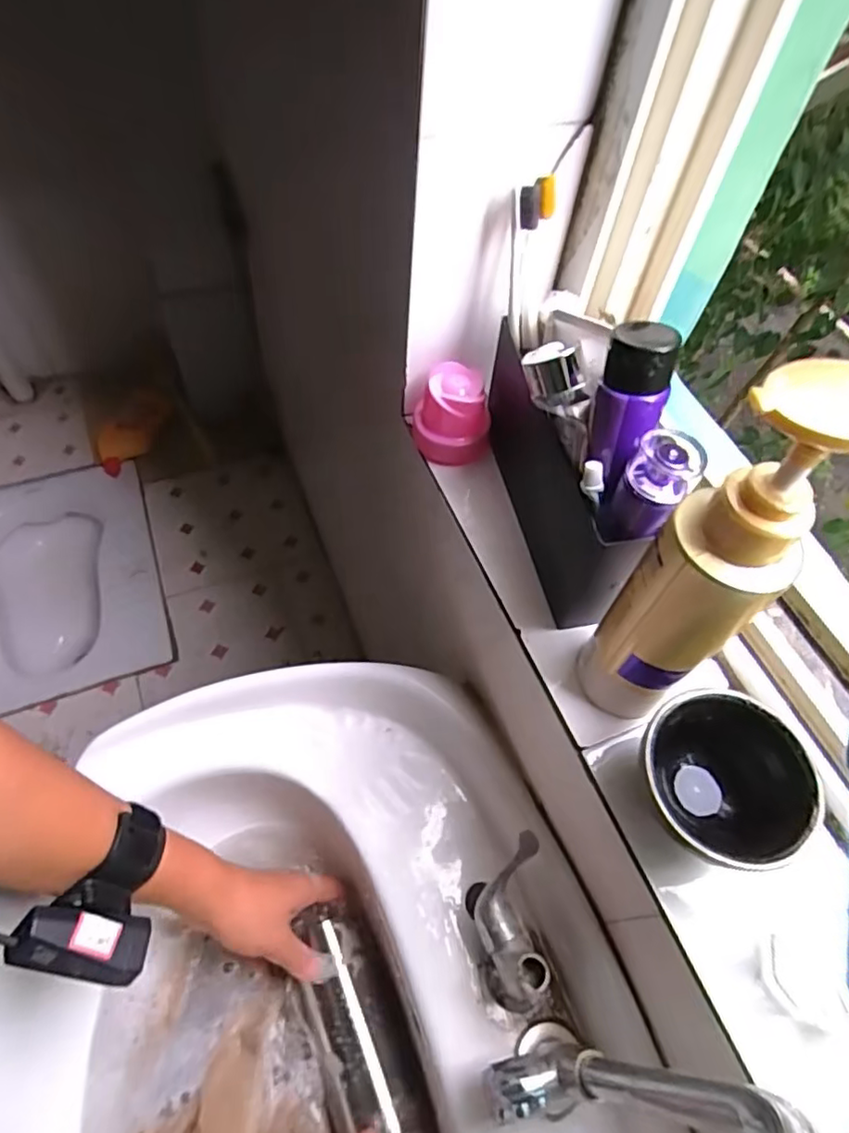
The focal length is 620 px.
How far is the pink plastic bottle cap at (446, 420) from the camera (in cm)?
45.8
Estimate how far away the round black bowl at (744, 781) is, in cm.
32.4
